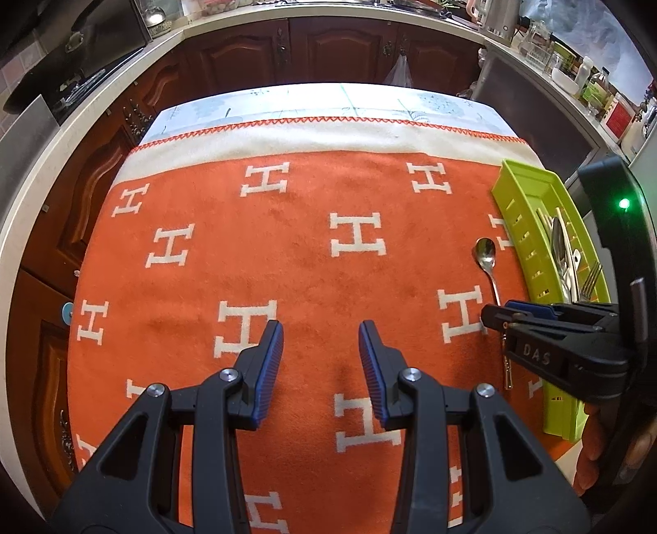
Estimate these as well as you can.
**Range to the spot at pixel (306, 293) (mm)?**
It's about 191 millimeters away.

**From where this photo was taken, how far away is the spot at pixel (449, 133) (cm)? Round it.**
29 centimeters or so.

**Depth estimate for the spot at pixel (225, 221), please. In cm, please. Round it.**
22 centimeters from the camera.

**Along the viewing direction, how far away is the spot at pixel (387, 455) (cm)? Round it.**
Approximately 13 centimeters.

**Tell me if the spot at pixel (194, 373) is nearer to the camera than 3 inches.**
No.

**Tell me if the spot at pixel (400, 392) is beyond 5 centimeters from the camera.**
Yes.

